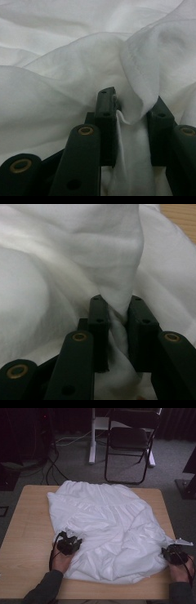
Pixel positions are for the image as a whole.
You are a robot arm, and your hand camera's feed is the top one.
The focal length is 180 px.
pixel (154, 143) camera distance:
7.7 centimeters
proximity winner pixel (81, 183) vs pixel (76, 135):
Pixel (81, 183)
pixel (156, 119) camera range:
7.6 centimeters
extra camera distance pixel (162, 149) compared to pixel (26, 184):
2.4 centimeters
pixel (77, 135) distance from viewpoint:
7.2 centimeters
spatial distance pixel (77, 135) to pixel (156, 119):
3.4 centimeters
